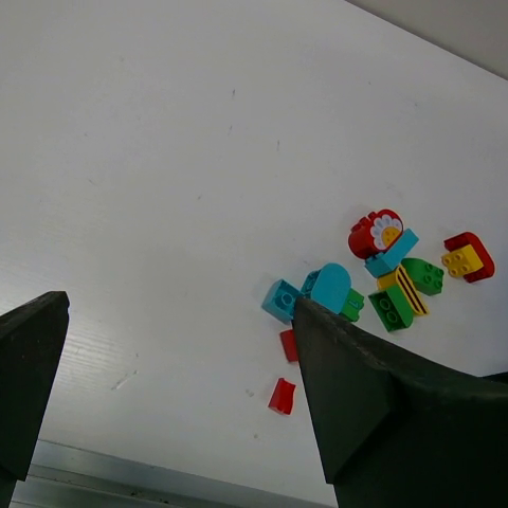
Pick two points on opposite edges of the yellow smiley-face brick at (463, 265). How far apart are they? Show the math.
Physical size: about 3.2 cm
Opposite edges: (457, 250), (467, 275)
Size in pixels = sqrt((467 - 457)^2 + (275 - 250)^2) = 27 px
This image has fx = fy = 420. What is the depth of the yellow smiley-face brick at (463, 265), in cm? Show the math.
Depth = focal length * physical size / size in pixels = 420 * 3.2 / 27 = 49.8 cm
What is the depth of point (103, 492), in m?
0.35
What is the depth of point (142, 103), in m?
0.48
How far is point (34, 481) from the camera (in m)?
0.34
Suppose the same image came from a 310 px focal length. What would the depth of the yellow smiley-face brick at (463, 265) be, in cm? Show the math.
Depth = focal length * physical size / size in pixels = 310 * 3.2 / 27 = 36.7 cm
